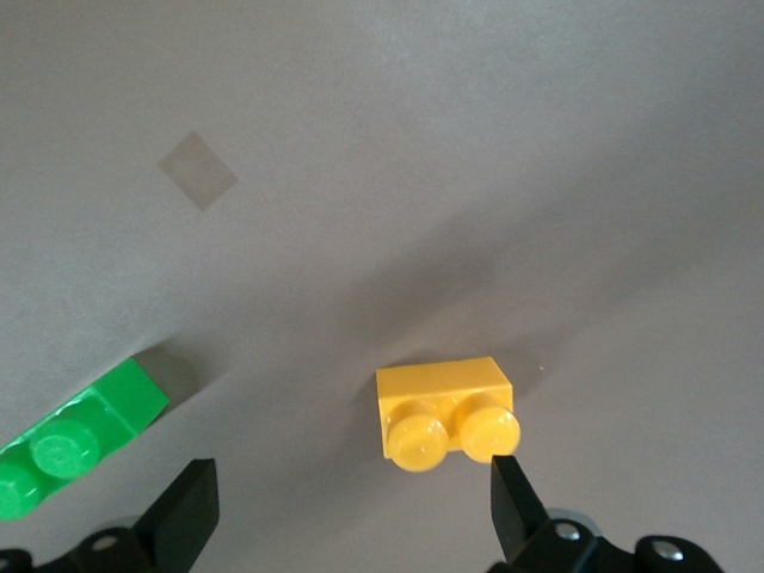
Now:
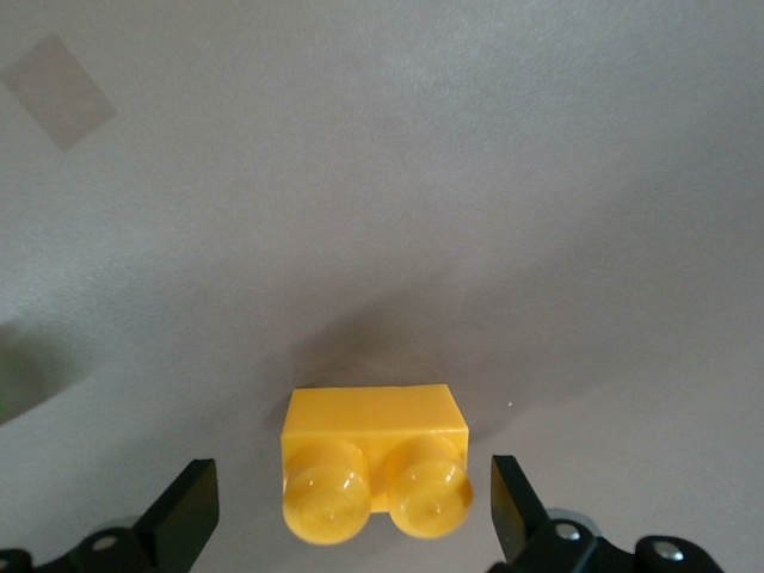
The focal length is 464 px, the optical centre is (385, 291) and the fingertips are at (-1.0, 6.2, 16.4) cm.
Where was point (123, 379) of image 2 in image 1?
[252, 371]
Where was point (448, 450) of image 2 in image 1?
[498, 401]
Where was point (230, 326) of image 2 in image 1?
[325, 325]
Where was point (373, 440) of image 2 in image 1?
[443, 398]
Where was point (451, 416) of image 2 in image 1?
[498, 377]
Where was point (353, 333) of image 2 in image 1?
[415, 322]
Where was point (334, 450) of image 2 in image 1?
[417, 406]
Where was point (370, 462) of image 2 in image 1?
[443, 413]
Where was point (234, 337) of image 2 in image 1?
[329, 333]
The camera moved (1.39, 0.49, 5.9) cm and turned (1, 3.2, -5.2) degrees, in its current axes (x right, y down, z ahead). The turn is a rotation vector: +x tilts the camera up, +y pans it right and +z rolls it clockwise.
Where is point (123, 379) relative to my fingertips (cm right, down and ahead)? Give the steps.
Match in image 1: (252, 371)
Lens distortion: small
Corrected for the turn = (252, 371) rotated by (-1, -3.2, 5.2) degrees = (216, 367)
Shift in x = 216 - 123 = 93 px
Pixels from centre = 216 - 385 = -169 px
Depth = (focal length * move right - pixels from centre * move ahead) / shift = (464 * 1.39 - (-169) * 5.9) / 93 = (644.96 - (-997.1)) / 93 = 1642.06 / 93 = 17.7 cm
Right of the camera = (x - centre x) * depth / focal length = (123 - 385) * 17.7 / 464 = -10.0 cm
Down from the camera = (y - centre y) * depth / focal length = (379 - 291) * 17.7 / 464 = 3.4 cm
Offset = (right, down, depth) - fingertips = (-10.0, 3.4, 17.7) - (-1.0, 6.2, 16.4) = (-9.0, -2.8, 1.3) cm
Between the fingers? no
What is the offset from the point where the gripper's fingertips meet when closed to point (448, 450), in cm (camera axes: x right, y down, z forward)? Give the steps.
Match in image 1: (498, 401)
Lens distortion: small
Corrected for the turn = (498, 401) rotated by (-1, -3.2, 5.2) degrees = (461, 417)
Shift in y = 417 - 450 = -33 px
Pixels from centre = 417 - 291 = 126 px
Depth = (focal length * move down - pixels from centre * move ahead) / shift = (464 * 0.49 - 126 * 5.9) / (-33) = (227.36 - 743.4) / (-33) = -516.04 / (-33) = 15.6 cm
Right of the camera = (x - centre x) * depth / focal length = (448 - 385) * 15.6 / 464 = 2.1 cm
Down from the camera = (y - centre y) * depth / focal length = (450 - 291) * 15.6 / 464 = 5.3 cm
Offset = (right, down, depth) - fingertips = (2.1, 5.3, 15.6) - (-1.0, 6.2, 16.4) = (3.1, -0.9, -0.8) cm
Between the fingers? maybe
